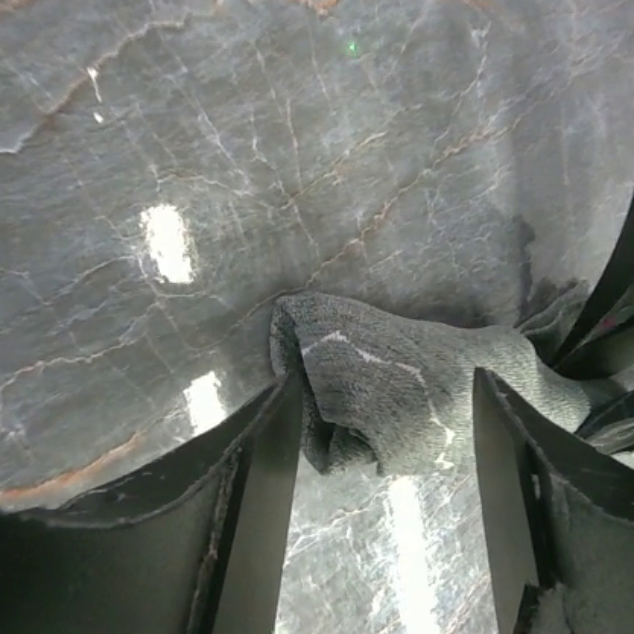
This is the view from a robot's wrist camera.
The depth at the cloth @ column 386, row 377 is 17.4 centimeters.
